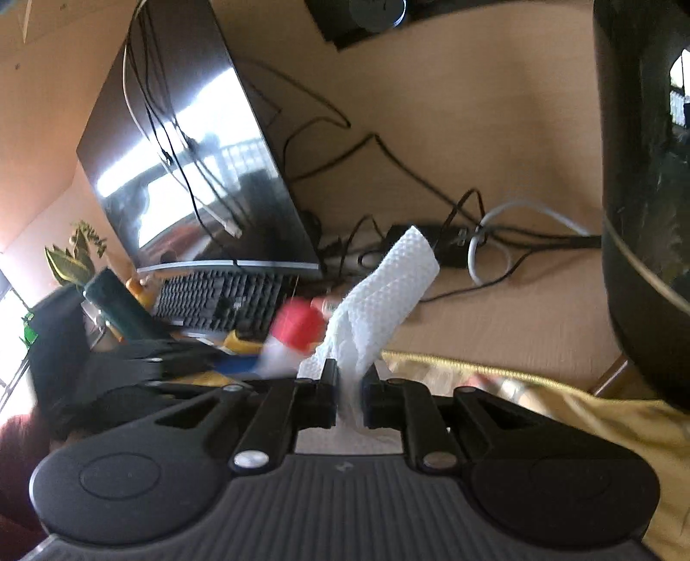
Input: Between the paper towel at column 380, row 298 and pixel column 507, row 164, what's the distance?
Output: 285 mm
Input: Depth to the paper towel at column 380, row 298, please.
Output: 128 mm
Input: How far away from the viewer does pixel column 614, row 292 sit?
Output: 169 mm
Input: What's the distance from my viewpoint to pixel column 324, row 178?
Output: 447 mm
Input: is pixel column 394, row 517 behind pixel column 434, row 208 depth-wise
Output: No
